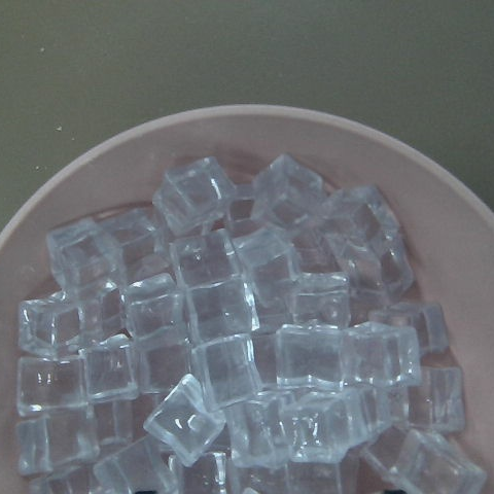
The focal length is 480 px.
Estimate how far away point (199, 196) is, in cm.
18.5
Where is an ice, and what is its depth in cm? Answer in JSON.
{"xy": [221, 362], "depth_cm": 18.5}
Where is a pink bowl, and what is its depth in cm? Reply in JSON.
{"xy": [471, 268], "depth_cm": 17.1}
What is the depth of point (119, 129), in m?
0.270
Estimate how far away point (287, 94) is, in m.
0.262
